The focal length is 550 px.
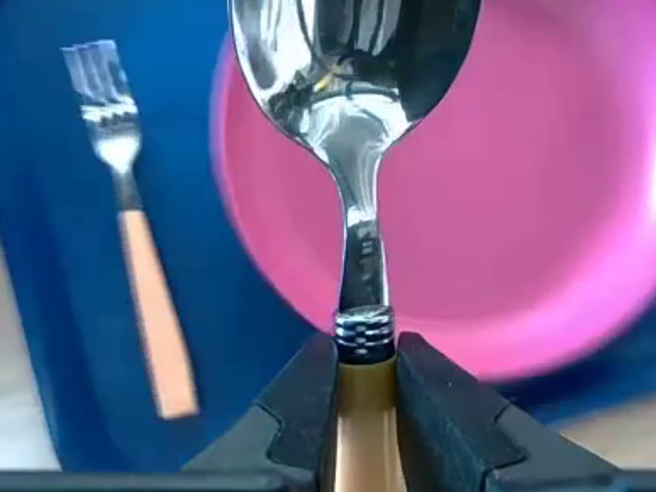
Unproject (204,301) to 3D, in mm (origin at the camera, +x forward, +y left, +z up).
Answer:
(302, 69, -31)

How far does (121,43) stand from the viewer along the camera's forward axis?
31.2cm

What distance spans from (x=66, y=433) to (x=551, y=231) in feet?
0.922

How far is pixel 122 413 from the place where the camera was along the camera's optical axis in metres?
0.292

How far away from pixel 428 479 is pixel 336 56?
6.9cm

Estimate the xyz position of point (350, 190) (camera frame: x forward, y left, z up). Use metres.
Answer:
(0.101, -0.004, 0.010)

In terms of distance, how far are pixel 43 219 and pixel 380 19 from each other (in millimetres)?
263

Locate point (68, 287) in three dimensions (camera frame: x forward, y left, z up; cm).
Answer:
(29.6, 14.2, -2.3)

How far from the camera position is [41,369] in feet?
0.899

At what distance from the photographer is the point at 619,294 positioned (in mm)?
283

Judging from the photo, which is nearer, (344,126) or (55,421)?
(344,126)

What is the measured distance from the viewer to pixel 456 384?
8.2cm

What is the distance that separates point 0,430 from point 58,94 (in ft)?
0.615

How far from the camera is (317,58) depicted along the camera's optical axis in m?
0.094

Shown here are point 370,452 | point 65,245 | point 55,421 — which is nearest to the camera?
point 370,452

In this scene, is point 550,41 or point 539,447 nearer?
point 539,447

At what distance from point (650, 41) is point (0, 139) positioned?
0.354m

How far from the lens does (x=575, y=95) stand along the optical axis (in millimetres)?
318

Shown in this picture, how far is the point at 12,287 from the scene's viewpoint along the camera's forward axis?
0.276m

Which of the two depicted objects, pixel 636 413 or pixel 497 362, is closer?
pixel 497 362

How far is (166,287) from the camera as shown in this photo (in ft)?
0.979

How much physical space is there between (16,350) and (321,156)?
0.877 feet

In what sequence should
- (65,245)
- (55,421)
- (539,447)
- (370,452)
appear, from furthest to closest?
1. (65,245)
2. (55,421)
3. (370,452)
4. (539,447)
